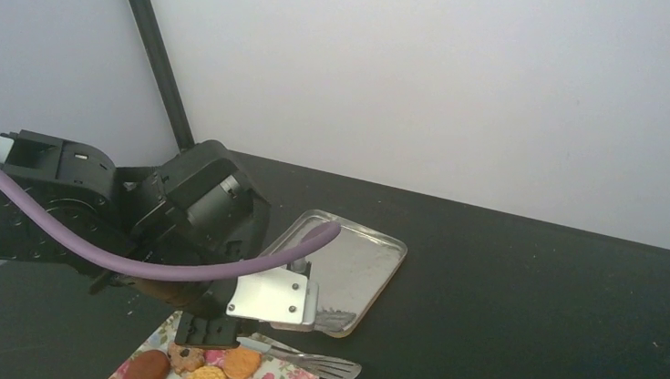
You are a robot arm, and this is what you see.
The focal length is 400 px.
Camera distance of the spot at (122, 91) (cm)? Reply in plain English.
The spot at (122, 91) sits about 81.9 centimeters away.
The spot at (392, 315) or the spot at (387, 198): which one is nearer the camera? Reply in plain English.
That's the spot at (392, 315).
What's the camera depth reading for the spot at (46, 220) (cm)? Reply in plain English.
19.9 centimeters, roughly.
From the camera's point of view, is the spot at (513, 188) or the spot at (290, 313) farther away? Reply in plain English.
My answer is the spot at (513, 188).
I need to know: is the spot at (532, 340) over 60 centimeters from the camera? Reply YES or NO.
NO
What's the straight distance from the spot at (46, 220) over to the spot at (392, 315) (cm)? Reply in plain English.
Approximately 38.5 centimeters.
